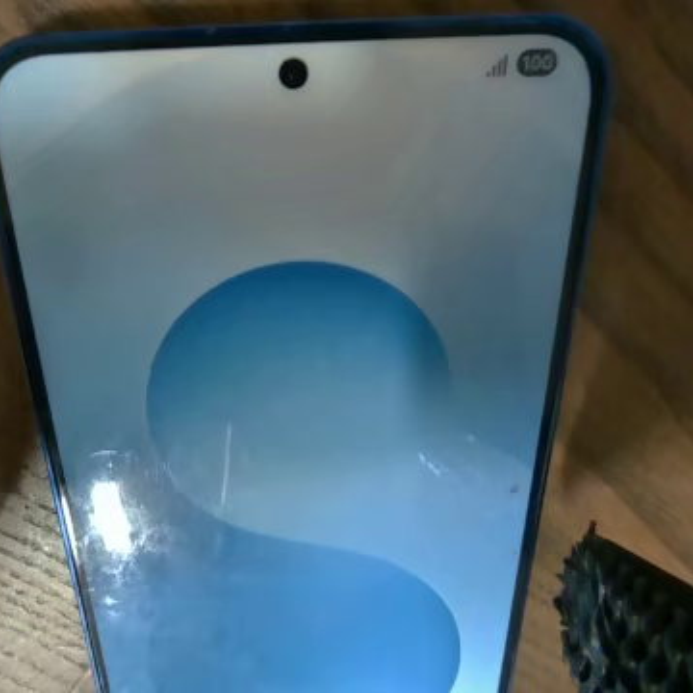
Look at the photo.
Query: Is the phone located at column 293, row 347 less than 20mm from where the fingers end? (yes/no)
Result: No.
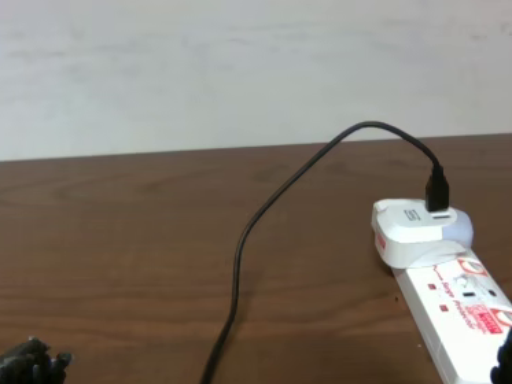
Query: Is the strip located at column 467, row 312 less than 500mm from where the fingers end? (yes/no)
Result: Yes.
